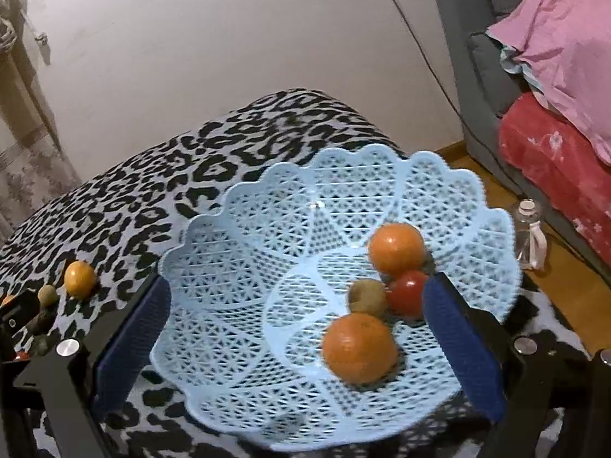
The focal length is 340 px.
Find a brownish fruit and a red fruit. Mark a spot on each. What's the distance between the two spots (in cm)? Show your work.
Brownish fruit: at (366, 296), depth ≈ 18.2 cm
Red fruit: at (407, 291), depth ≈ 17.7 cm
Offset in the image plane ≈ 2.3 cm
Depth offset = 18.2 - 17.7 = 0.5 cm
Total distance = √(offset in the image plane² + depth offset²) = √(2.3² + 0.5²) = 2.4 cm
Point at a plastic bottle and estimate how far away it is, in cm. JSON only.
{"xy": [529, 232], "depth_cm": 79.7}
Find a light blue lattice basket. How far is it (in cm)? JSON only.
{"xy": [242, 210], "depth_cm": 26.7}
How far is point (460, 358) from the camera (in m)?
0.08
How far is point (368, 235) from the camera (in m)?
0.25
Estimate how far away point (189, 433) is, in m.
0.16
